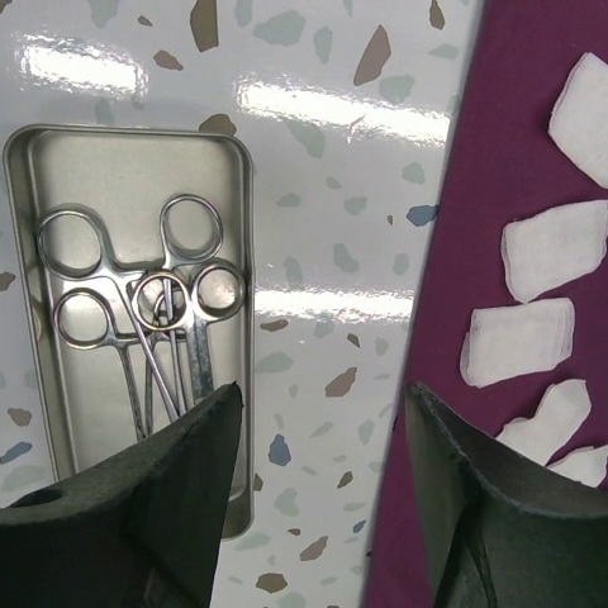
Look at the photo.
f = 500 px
the small metal tray at 119,171 approach depth from the fingertips: 10.3 centimetres
